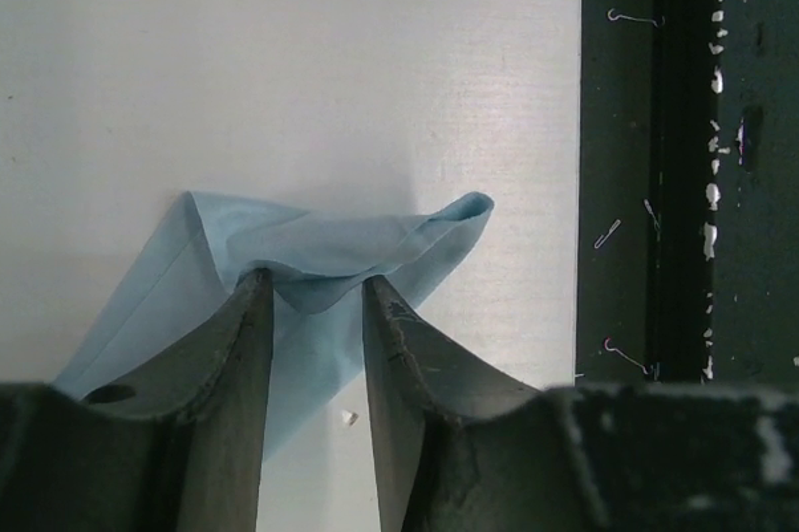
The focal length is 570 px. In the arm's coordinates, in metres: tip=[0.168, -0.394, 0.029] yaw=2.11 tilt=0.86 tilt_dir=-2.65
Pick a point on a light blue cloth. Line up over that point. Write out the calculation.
Light blue cloth: pixel (223, 236)
Spot straight below the gripper: (314, 278)
Error right in the image ~ -0.026 m
Error up in the image ~ 0.012 m
Image right, in the arm's axes = (cos(yaw), sin(yaw)) = (cos(2.11), sin(2.11)) = (-0.513, 0.858)
Image up, in the arm's axes = (-sin(yaw), cos(yaw)) = (-0.858, -0.513)
Move = error right * image right + error up * image up = -0.026 * (-0.513, 0.858) + 0.012 * (-0.858, -0.513) = (0.003, -0.028) m
New position = tip + move = (0.168, -0.394) + (0.003, -0.028) = (0.171, -0.422) m
Distance to move = sqrt(0.003**2 + (-0.028)**2) = 0.028 m
Lined up to begin with (within 0.02 m)? 0.028 >= 0.02, so no
